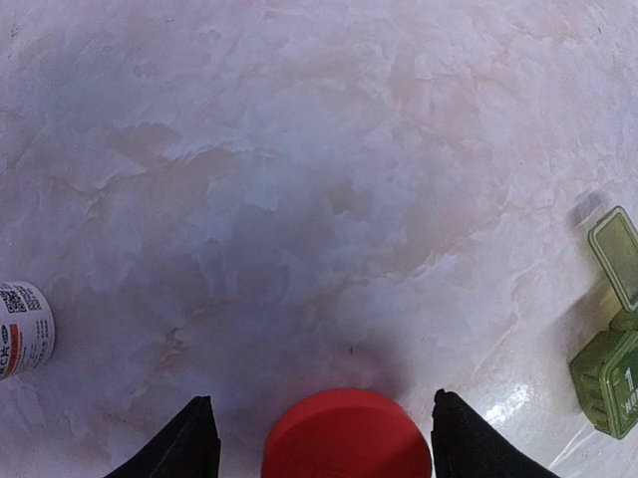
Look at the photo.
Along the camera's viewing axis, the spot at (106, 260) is 105 millimeters out.
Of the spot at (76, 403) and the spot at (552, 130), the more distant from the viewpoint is the spot at (552, 130).
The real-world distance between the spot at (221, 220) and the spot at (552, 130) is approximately 140 millimeters.
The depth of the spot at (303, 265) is 111 millimeters.
